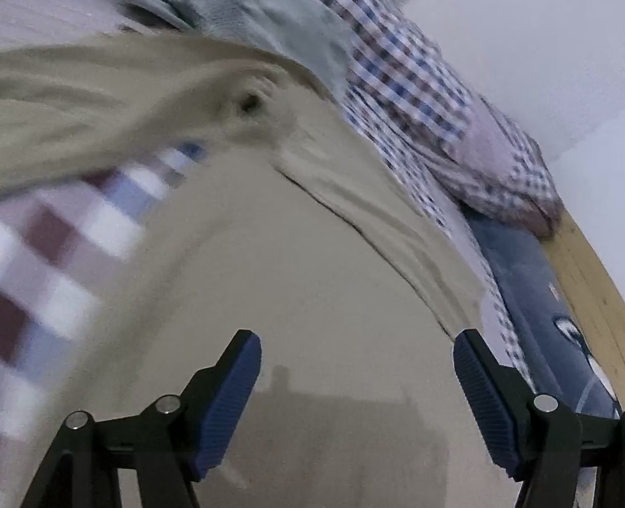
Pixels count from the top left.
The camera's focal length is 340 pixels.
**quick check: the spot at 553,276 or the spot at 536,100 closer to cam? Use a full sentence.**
Of the spot at 536,100 and the spot at 553,276, the one nearer the lens is the spot at 553,276.

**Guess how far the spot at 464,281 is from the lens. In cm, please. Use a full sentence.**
The range from the camera to the spot at 464,281 is 59.9 cm.

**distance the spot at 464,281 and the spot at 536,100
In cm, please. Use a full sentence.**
The real-world distance between the spot at 464,281 and the spot at 536,100 is approximately 116.3 cm.

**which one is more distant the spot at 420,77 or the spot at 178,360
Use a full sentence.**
Comparing how far the spot at 420,77 and the spot at 178,360 are from the camera, the farther is the spot at 420,77.

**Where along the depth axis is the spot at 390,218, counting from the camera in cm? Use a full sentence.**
The scene depth at the spot at 390,218 is 46.2 cm.

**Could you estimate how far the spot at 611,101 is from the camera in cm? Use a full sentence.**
Looking through the camera, the spot at 611,101 is about 107.9 cm away.

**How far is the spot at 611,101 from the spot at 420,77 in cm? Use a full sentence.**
The distance of the spot at 611,101 from the spot at 420,77 is about 129.5 cm.

